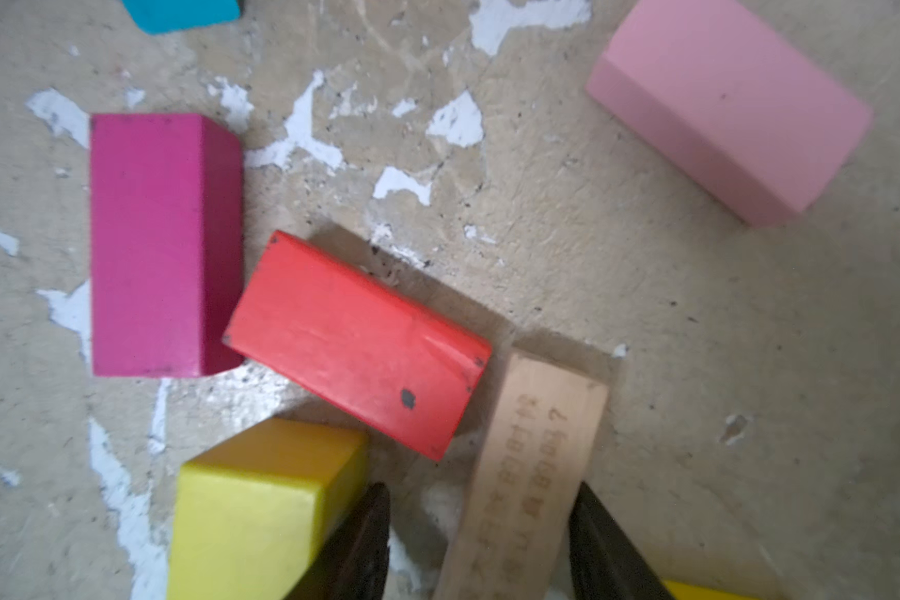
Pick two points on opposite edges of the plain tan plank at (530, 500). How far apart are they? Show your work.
True size ~ 2.5 cm
Endpoints: (471, 482), (568, 513)
Size in the image = sqrt((568 - 471)**2 + (513 - 482)**2) = 102 px
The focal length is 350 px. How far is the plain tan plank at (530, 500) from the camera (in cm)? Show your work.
Distance from the camera = focal length * true size / size in the image = 350 * 2.5 / 102 = 8.6 cm
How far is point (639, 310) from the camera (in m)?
0.098
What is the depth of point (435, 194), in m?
0.098
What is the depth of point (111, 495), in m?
0.101
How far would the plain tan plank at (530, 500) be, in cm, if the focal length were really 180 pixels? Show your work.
Distance from the camera = focal length * true size / size in the image = 180 * 2.5 / 102 = 4.4 cm
